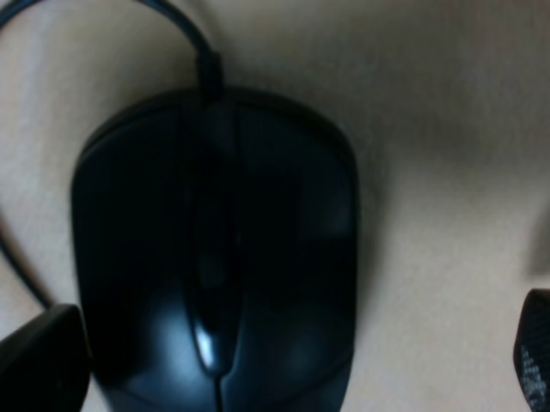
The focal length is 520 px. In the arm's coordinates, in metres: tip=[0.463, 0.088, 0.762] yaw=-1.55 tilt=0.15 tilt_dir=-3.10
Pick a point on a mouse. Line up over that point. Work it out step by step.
Mouse: pixel (216, 248)
Where the gripper would land: (293, 335)
Error right in the image ≈ -0.016 m
Error up in the image ≈ 0.028 m
Image right, in the arm's axes = (cos(yaw), sin(yaw)) = (cos(-1.55), sin(-1.55)) = (0.021, -1.000)
Image up, in the arm's axes = (-sin(yaw), cos(yaw)) = (1.000, 0.021)
Move = error right · image right + error up · image up = -0.016 · (0.021, -1.000) + 0.028 · (1.000, 0.021) = (0.028, 0.017) m
Target = tip + move = (0.463, 0.088) + (0.028, 0.017) = (0.491, 0.105) m
Length of the move = √(0.028² + 0.017²) = 0.033 m
Already lined up (within 0.02 m)? 0.033 ≥ 0.02, so no
